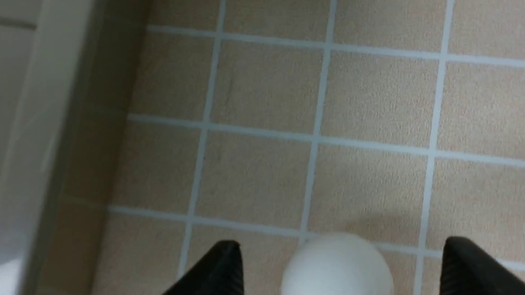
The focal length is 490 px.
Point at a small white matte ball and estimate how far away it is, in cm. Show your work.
Pixel: (338, 286)
Edge pixels: (282, 282), (392, 282)
Apparent size = 392 - 282 = 110 px
True size ~ 3.8 cm
Distance from the camera = focal length * true size / apparent size = 490 * 3.8 / 110 = 16.9 cm
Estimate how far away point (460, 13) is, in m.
0.196
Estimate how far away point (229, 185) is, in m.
0.198
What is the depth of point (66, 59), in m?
0.114
